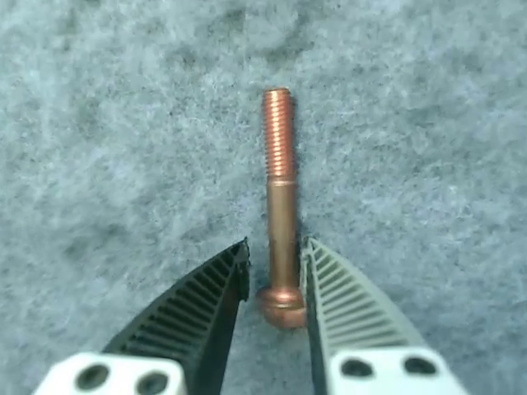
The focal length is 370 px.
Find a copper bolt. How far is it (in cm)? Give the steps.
Position in the image: (282, 206)
Edges: (271, 88), (283, 328)
Size in pixels = sqrt((283 - 271)^2 + (328 - 88)^2) = 240 px
Real size ≈ 7.7 cm
Depth = focal length * real size / size in pixels = 370 * 7.7 / 240 = 11.9 cm
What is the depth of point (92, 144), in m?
0.12
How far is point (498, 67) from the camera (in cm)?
12.0
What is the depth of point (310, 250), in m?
0.12
